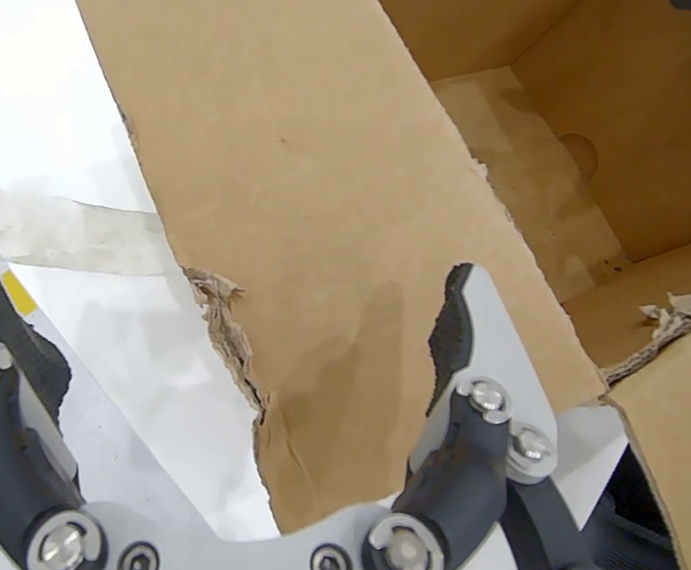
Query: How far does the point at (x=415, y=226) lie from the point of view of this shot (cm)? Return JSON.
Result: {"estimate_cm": 17.1}
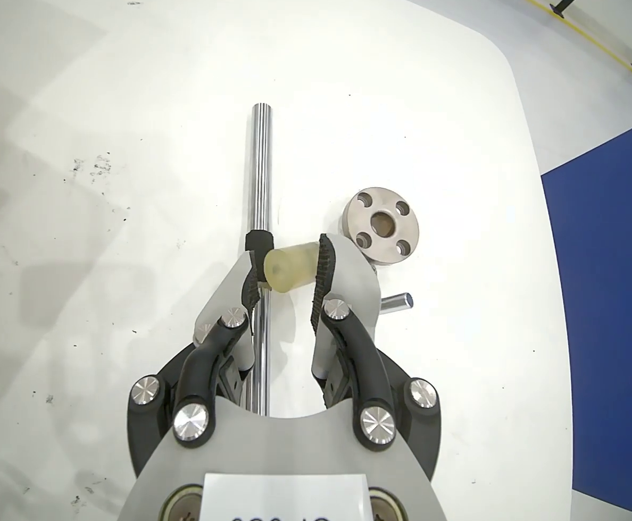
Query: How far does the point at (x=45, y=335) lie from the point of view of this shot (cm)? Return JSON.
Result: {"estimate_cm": 12.7}
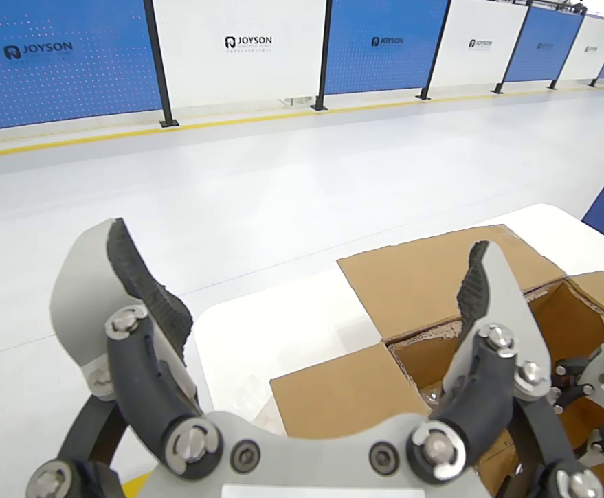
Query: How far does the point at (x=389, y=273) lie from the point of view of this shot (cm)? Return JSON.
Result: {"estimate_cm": 40.5}
